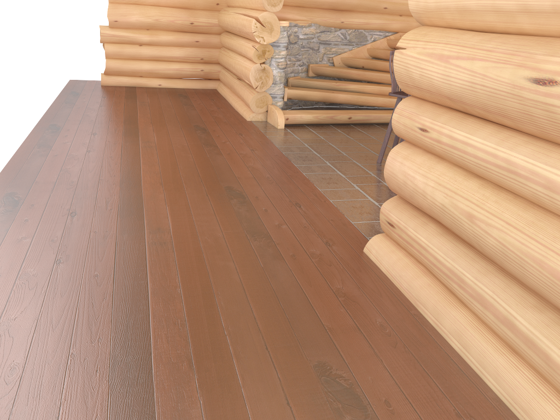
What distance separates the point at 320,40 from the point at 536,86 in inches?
282

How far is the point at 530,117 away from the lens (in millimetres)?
2220

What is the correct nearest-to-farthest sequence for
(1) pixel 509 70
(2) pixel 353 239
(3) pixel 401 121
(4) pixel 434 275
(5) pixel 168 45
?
(1) pixel 509 70, (4) pixel 434 275, (3) pixel 401 121, (2) pixel 353 239, (5) pixel 168 45

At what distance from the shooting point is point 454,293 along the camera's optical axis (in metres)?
2.85

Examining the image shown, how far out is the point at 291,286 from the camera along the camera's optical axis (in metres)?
3.16

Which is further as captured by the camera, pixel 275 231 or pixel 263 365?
pixel 275 231

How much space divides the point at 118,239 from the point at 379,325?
1.99 meters

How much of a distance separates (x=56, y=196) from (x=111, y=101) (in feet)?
14.9

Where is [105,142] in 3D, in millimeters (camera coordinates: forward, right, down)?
(5978, -2147, -832)

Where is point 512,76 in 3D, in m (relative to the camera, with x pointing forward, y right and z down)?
(2.26, 1.09, -0.62)

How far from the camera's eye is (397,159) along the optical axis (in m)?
3.33

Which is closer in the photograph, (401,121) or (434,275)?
(434,275)

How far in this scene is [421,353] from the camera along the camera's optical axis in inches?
103

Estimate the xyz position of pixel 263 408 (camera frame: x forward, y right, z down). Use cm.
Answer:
(218, -7, 89)

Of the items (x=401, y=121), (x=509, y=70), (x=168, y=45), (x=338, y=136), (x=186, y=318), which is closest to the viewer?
(x=509, y=70)

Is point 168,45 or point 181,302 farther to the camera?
point 168,45

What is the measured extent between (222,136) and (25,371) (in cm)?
471

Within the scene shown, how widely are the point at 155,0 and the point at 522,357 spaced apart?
9.28m

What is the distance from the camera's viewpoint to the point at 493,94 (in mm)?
2394

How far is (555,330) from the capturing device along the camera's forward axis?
85.5 inches

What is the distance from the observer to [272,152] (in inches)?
240

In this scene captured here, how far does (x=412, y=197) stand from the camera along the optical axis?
3170 mm

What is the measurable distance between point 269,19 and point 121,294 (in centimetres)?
540
